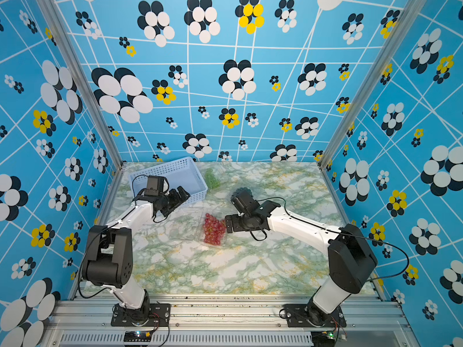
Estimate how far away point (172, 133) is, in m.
1.094
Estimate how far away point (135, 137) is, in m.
1.136
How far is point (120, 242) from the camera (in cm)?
47.1
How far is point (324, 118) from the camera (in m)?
1.038
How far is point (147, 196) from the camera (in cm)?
70.0
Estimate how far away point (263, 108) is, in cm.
100.7
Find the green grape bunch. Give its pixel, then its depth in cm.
(211, 180), 112.6 cm
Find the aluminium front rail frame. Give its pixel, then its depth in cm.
(195, 321), 74.2 cm
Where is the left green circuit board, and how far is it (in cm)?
(130, 336), 73.1 cm
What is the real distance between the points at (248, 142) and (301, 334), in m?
0.861
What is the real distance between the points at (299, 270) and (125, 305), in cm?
64.8
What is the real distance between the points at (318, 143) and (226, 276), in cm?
84.4
